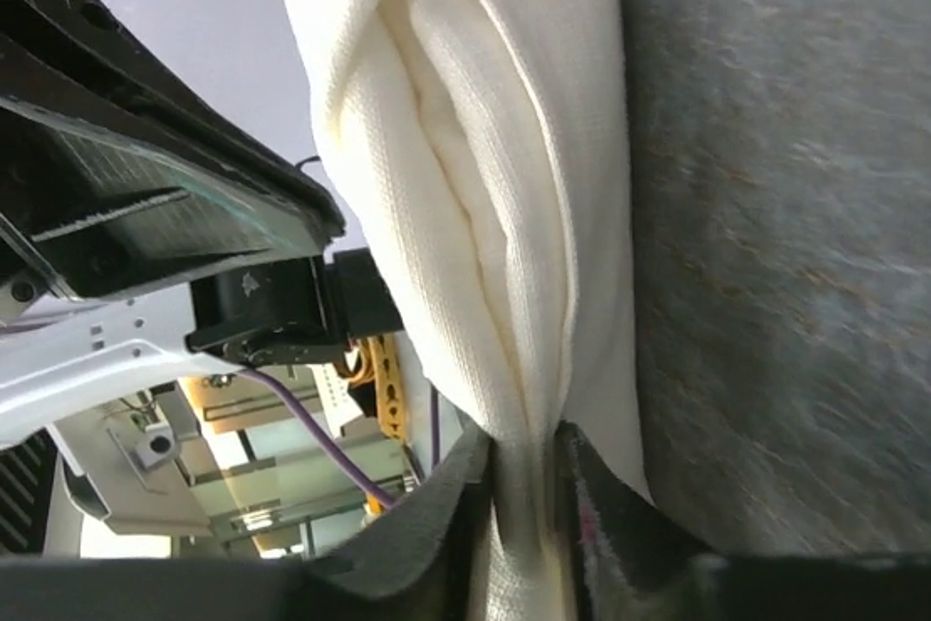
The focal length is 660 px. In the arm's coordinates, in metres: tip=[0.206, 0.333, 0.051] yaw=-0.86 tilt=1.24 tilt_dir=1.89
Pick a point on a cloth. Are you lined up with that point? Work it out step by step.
Cloth: at (463, 59)
Going straight down, the gripper lands at: (693, 399)
Offset right in the picture ≈ -0.018 m
Offset up in the picture ≈ 0.077 m
Picture right, in the arm's axes = (cos(yaw), sin(yaw)) = (cos(-0.86), sin(-0.86)) = (0.652, -0.758)
Picture up, in the arm's axes = (-sin(yaw), cos(yaw)) = (0.758, 0.652)
Move = offset right * picture right + offset up * picture up = -0.018 * (0.652, -0.758) + 0.077 * (0.758, 0.652) = (0.047, 0.064) m
Target = tip + move = (0.206, 0.333) + (0.047, 0.064) = (0.253, 0.397) m
Distance to move = sqrt(0.047^2 + 0.064^2) = 0.079 m
Lined up (within 0.02 m)? 0.079 >= 0.02, so no
